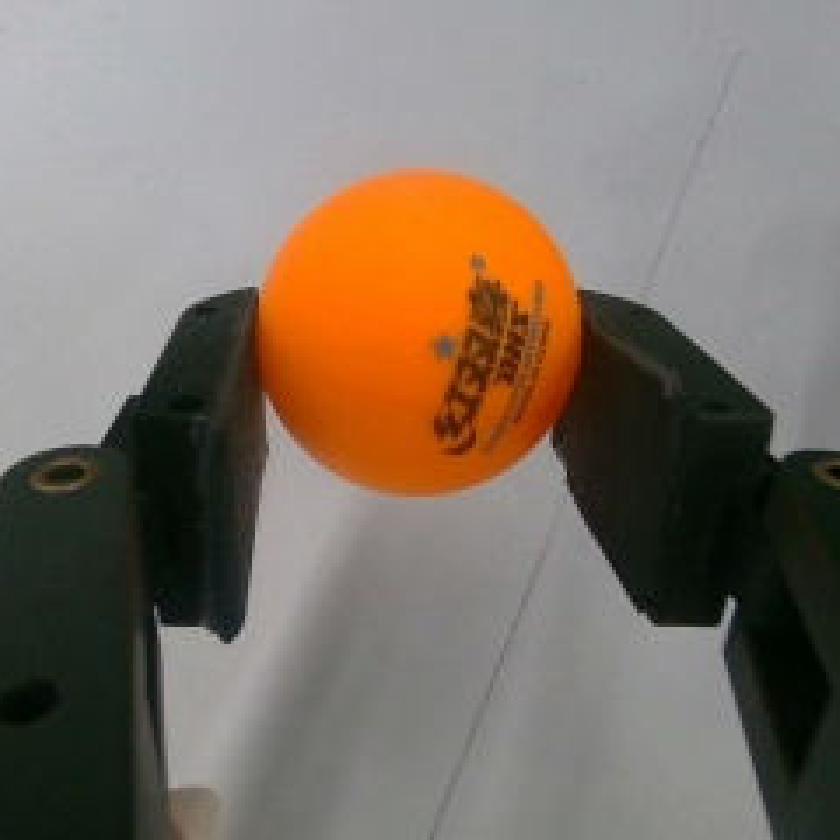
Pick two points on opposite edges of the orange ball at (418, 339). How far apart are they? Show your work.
True size: about 3.4 cm
Edges: (418, 173), (418, 495)
Apparent size = 495 - 173 = 322 px
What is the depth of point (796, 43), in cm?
28.2
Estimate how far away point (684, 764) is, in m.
0.15
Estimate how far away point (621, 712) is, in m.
0.15
